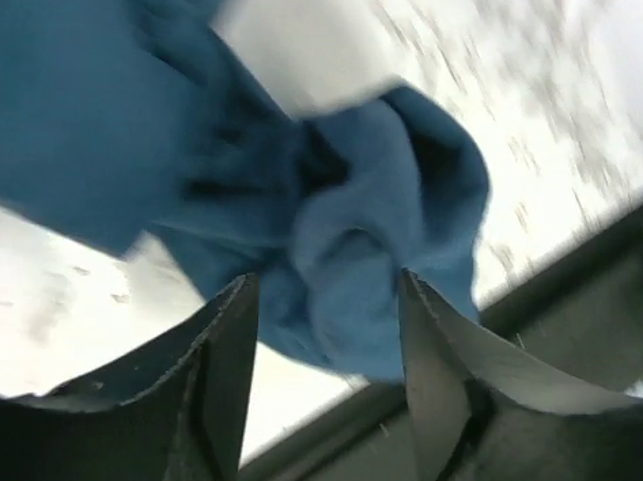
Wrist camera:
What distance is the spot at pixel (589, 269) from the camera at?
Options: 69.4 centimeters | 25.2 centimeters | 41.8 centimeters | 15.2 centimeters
41.8 centimeters
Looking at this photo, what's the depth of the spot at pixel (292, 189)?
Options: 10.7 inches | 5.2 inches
10.7 inches
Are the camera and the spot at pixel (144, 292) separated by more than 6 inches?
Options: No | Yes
Yes
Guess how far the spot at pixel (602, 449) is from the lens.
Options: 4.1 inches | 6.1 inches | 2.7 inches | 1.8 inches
1.8 inches
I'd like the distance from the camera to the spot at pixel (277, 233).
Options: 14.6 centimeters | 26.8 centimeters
26.8 centimeters
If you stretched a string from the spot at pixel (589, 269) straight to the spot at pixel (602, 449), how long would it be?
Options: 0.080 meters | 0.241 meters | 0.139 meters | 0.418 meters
0.418 meters
